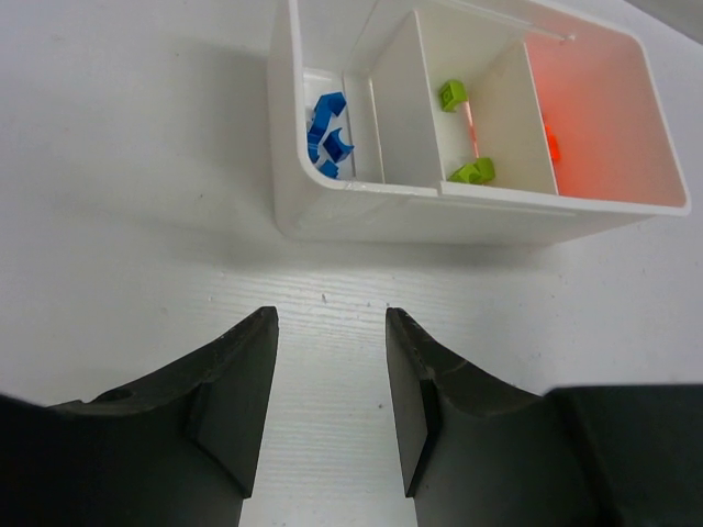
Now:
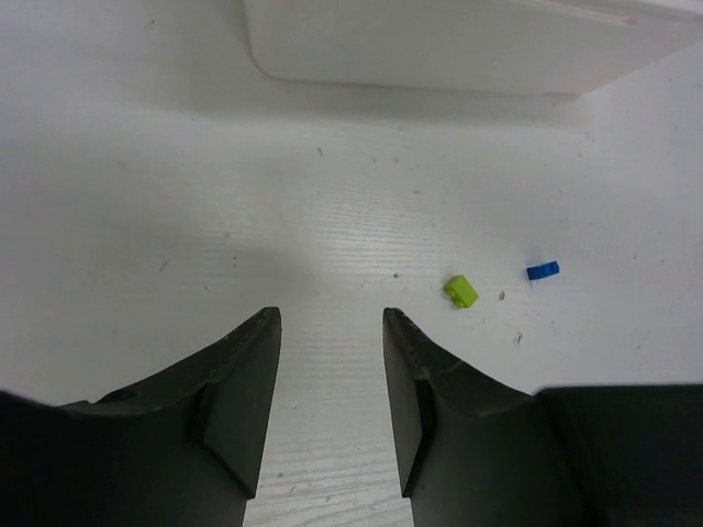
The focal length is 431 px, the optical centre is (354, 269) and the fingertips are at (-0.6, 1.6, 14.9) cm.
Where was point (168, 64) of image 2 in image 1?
[208, 230]
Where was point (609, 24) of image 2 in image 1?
[561, 215]
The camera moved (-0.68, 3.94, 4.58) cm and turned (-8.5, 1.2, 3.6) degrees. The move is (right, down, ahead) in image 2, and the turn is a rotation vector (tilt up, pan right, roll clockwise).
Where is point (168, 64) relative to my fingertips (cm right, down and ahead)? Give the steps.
Match in image 1: (208, 230)
Lens distortion: small
Corrected for the turn = (208, 230) rotated by (8.5, -1.2, -3.6) degrees = (190, 174)
Disparity in y = 174 - 64 = 110 px
Pixels from centre = 174 - 269 = -95 px
Depth = (focal length * move down - pixels from centre * move ahead) / disparity = (431 * 3.94 - (-95) * 4.58) / 110 = (1698.14 - (-435.1)) / 110 = 2133.24 / 110 = 19.4 cm
Right of the camera ~ -8.5 cm
Down from the camera ~ -9.4 cm
Offset = (right, down, depth) - fingertips = (-8.5, -9.4, 19.4) - (-0.6, 1.6, 14.9) = (-7.9, -11.0, 4.5) cm
Would closing now pinch that exact spot? no
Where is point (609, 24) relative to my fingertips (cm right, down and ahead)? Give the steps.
Match in image 1: (561, 215)
Lens distortion: small
Corrected for the turn = (561, 215) rotated by (8.5, -1.2, -3.6) degrees = (551, 136)
Disparity in y = 136 - 24 = 112 px
Pixels from centre = 136 - 269 = -133 px
Depth = (focal length * move down - pixels from centre * move ahead) / disparity = (431 * 3.94 - (-133) * 4.58) / 112 = (1698.14 - (-609.14)) / 112 = 2307.28 / 112 = 20.6 cm
Right of the camera ~ 12.4 cm
Down from the camera ~ -11.9 cm
Offset = (right, down, depth) - fingertips = (12.4, -11.9, 20.6) - (-0.6, 1.6, 14.9) = (13.0, -13.5, 5.7) cm
Would closing now pinch that exact spot? no
